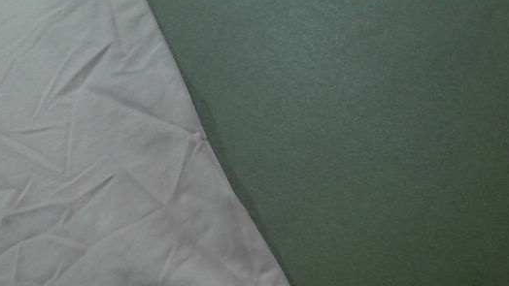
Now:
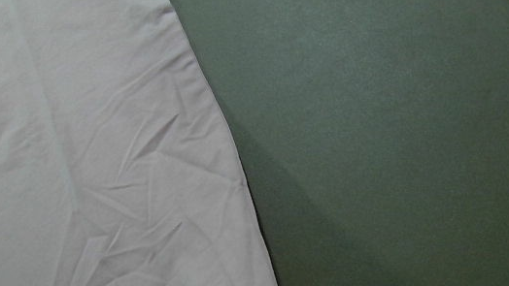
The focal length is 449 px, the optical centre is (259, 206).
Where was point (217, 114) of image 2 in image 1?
[160, 45]
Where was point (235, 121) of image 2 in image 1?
[180, 51]
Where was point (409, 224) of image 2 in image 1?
[390, 171]
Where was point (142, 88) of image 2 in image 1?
[70, 14]
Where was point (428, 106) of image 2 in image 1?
[417, 29]
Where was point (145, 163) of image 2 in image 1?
[67, 101]
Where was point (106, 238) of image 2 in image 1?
[13, 191]
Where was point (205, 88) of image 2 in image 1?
[146, 13]
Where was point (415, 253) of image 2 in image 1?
[397, 207]
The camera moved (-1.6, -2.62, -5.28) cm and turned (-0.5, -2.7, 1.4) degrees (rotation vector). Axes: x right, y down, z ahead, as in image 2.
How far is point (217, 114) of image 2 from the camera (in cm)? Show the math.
In image 1: (160, 45)
Lens distortion: small
With the camera's turn undone = (160, 45) rotated by (0.5, 2.7, -1.4) degrees = (178, 44)
Disparity in y = 44 - 114 = -70 px
Pixels from centre = 44 - 206 = -162 px
Depth = (focal length * move down - pixels from centre * move ahead) / disparity = (449 * (-2.62) - (-162) * (-5.28)) / (-70) = (-1176.38 - 855.36) / (-70) = -2031.74 / (-70) = 29.0 cm
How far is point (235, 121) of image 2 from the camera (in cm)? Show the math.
In image 1: (180, 51)
Lens distortion: small
With the camera's turn undone = (180, 51) rotated by (0.5, 2.7, -1.4) degrees = (198, 49)
Disparity in y = 49 - 121 = -72 px
Pixels from centre = 49 - 206 = -157 px
Depth = (focal length * move down - pixels from centre * move ahead) / disparity = (449 * (-2.62) - (-157) * (-5.28)) / (-72) = (-1176.38 - 828.96) / (-72) = -2005.34 / (-72) = 27.9 cm
